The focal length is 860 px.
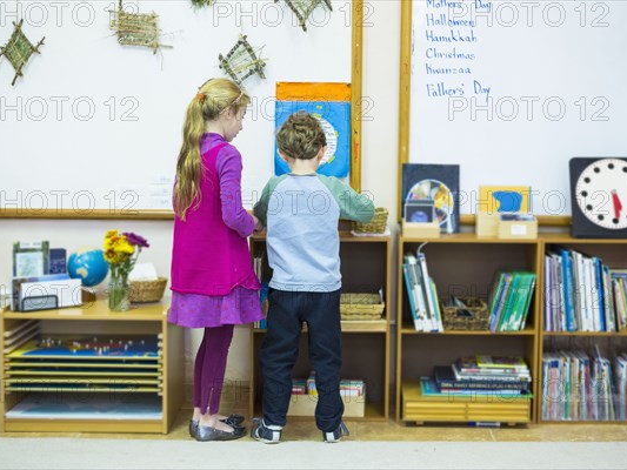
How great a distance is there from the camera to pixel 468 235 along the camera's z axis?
10.9 feet

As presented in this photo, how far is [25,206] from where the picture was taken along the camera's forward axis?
136 inches

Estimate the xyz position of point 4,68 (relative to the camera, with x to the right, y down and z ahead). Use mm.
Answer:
(-1216, -655, 3389)

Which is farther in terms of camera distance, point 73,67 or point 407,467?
point 73,67

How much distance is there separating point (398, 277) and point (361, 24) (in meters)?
1.00

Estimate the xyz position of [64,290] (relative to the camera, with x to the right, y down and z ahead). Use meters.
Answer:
(-0.93, 0.21, 3.22)

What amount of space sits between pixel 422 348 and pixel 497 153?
85cm

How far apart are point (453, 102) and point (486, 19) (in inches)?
13.8

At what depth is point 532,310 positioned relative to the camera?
3.31m

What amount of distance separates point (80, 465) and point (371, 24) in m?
1.95

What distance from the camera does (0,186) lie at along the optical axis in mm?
3446

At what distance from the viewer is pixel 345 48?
3.34 meters

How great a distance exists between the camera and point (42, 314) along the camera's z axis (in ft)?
10.3

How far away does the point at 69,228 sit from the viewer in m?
3.47

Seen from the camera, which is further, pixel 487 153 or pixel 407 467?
pixel 487 153

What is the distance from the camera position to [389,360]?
134 inches

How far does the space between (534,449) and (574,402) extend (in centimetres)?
39

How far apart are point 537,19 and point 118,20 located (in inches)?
64.6

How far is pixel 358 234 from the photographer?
10.6ft

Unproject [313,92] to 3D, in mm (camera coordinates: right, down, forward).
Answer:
(0, -560, 3354)
